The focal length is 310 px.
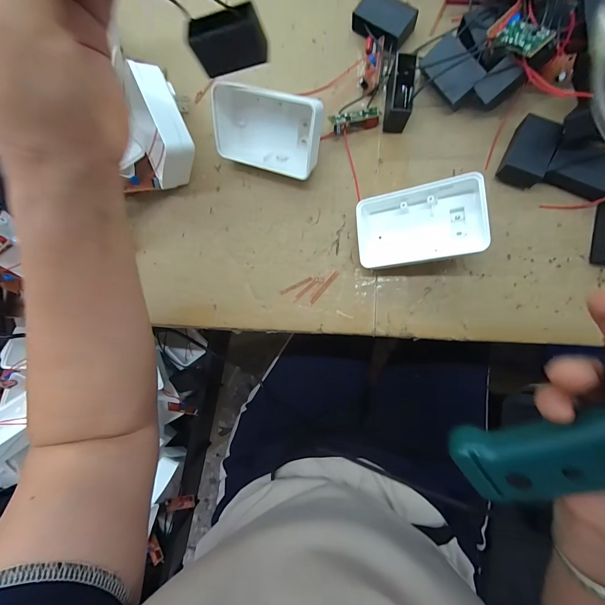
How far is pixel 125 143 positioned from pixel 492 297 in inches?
11.02

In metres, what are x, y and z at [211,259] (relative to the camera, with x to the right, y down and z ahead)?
(-0.085, -0.040, 0.287)

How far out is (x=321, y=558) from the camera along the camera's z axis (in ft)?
0.67

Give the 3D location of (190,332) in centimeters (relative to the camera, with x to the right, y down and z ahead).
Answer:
(-17.9, 4.7, 49.1)

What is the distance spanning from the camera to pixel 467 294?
9.98 inches

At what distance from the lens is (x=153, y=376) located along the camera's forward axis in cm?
25.2

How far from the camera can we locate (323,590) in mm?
188

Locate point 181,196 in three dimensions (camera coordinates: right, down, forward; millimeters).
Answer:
(-116, -102, 295)

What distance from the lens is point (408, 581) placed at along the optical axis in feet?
0.68

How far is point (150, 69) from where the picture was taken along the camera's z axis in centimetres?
25.4

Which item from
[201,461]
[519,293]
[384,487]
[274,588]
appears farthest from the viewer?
[201,461]

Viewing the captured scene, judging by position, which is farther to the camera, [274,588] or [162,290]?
[162,290]

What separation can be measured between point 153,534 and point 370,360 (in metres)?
0.42

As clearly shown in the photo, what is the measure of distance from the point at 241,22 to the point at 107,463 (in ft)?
0.97

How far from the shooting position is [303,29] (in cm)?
28.6

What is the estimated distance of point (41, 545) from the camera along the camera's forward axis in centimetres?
16.6

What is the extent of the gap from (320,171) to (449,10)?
178mm

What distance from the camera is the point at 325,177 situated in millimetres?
275

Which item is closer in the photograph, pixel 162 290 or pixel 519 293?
pixel 519 293

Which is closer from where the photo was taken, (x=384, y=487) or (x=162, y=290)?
(x=162, y=290)

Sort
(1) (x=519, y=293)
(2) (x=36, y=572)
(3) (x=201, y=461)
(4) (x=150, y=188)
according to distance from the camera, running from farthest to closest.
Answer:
(3) (x=201, y=461) > (4) (x=150, y=188) > (1) (x=519, y=293) > (2) (x=36, y=572)

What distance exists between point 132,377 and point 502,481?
9.81 inches

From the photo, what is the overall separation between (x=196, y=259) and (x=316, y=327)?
129 millimetres
